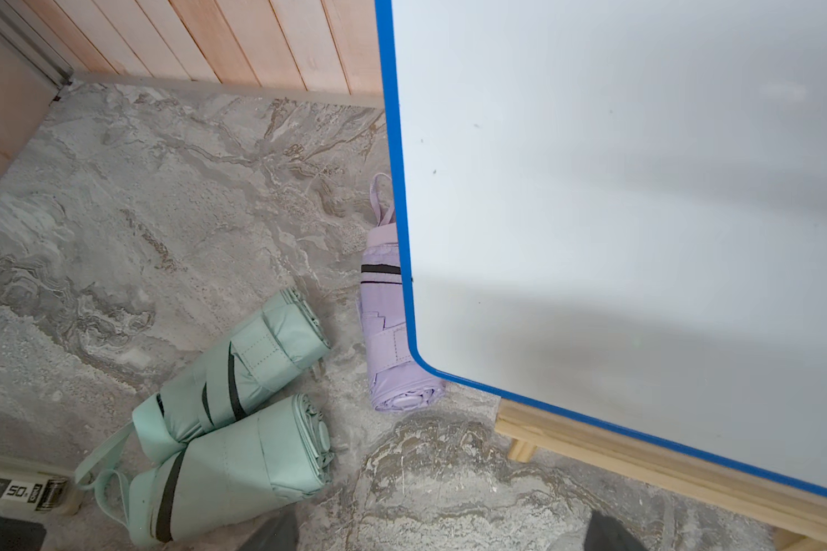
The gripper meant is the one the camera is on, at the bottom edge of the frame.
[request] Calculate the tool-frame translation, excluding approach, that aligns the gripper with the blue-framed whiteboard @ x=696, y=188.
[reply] Right 8.4 cm, up 7.0 cm
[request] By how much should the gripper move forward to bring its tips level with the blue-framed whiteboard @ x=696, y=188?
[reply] 6.9 cm
